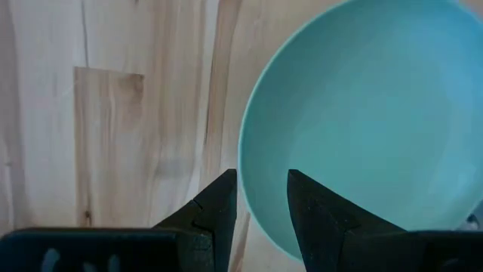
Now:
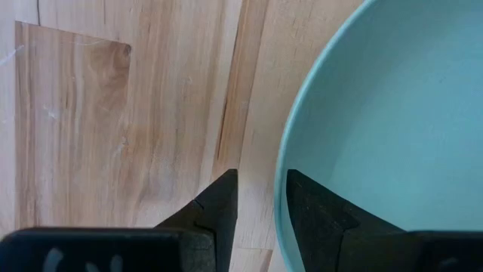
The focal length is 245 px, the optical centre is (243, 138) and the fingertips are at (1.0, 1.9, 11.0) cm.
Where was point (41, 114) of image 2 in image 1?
[89, 124]
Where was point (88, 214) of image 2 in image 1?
[121, 190]
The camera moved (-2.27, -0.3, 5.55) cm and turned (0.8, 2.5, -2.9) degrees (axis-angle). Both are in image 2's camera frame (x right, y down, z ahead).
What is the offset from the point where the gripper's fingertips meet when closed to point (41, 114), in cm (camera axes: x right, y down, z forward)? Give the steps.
In image 1: (89, 124)
Lens distortion: small
With the camera's turn undone = (89, 124) rotated by (-0.8, -2.5, 2.9) degrees = (75, 119)
Shift in x = 75 - 41 = 34 px
Pixels from centre = 75 - 243 = -168 px
Depth = (focal length · move right - pixels from centre · move ahead) / shift = (245 · (-2.27) - (-168) · 5.55) / 34 = (-556.15 - (-932.4)) / 34 = 376.25 / 34 = 11.1 cm
Right of the camera = (x - centre x) · depth / focal length = (41 - 243) · 11.1 / 245 = -9.2 cm
Down from the camera = (y - centre y) · depth / focal length = (114 - 138) · 11.1 / 245 = -1.1 cm
Offset = (right, down, depth) - fingertips = (-9.2, -1.1, 11.1) - (1.0, 1.9, 11.0) = (-10.2, -3.0, 0.1) cm
Would closing now pinch that exact spot? no
